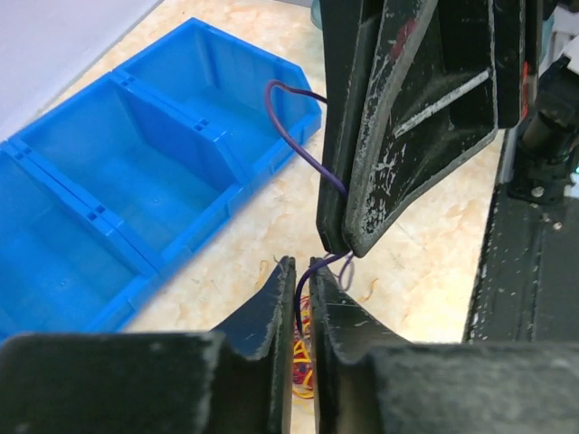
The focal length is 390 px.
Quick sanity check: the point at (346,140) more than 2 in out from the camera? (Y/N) Y
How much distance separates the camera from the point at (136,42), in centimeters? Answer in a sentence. In camera coordinates, the point at (136,42) has a depth of 74.5 cm.
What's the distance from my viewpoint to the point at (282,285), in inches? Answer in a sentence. Along the camera's viewing axis, the point at (282,285) is 4.4 in out.
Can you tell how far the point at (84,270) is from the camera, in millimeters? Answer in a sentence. The distance between the lens and the point at (84,270) is 489 mm.
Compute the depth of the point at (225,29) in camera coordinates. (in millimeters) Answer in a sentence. The camera sees the point at (225,29) at a depth of 755 mm.
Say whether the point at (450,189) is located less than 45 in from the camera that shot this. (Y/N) Y
